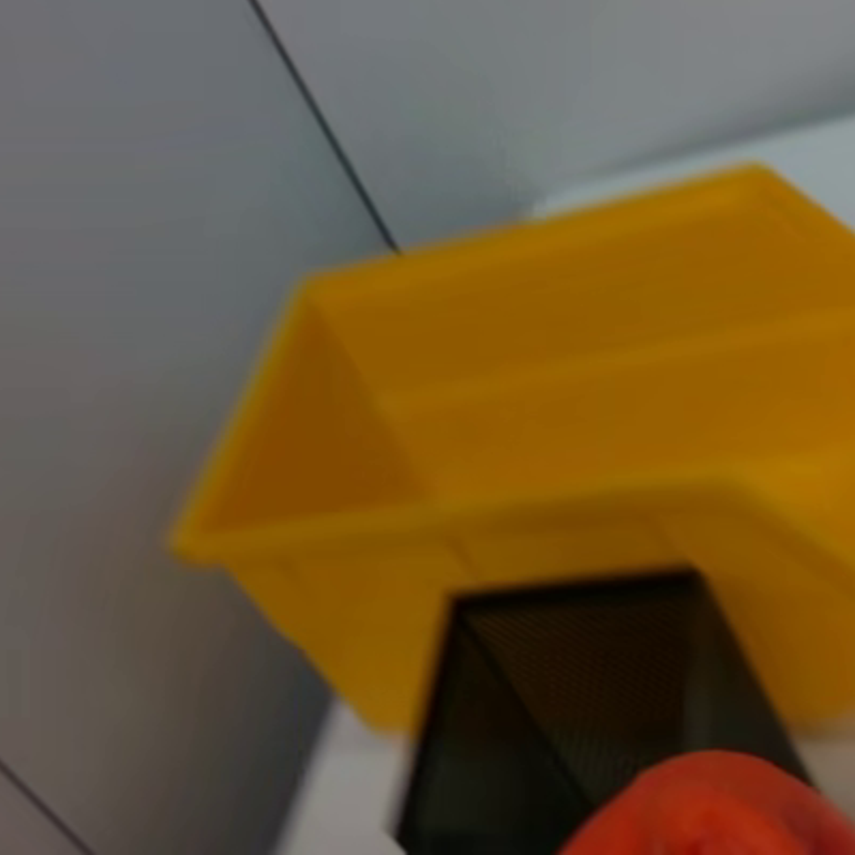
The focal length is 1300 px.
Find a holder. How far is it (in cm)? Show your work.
Position in the image: (594, 693)
Edges: (422, 735), (764, 695)
Size in pixels = √((764 - 422)² + (735 - 695)²) = 344 px
Real size ≈ 8.7 cm
Distance from the camera = focal length × real size / size in pixels = 1300 × 8.7 / 344 = 32.9 cm
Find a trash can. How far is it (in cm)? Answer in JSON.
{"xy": [581, 451], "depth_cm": 50.8}
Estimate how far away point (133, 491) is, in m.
0.52
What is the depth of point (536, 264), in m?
0.46
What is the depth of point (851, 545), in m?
0.44
